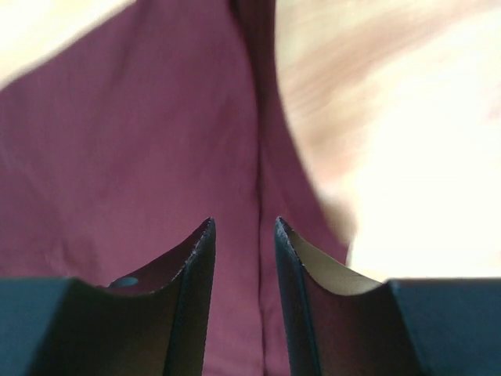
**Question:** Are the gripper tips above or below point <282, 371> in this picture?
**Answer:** above

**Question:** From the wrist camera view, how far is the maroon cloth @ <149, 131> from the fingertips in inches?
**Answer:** 4.3

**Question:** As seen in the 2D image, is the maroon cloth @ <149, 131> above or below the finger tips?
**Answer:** above

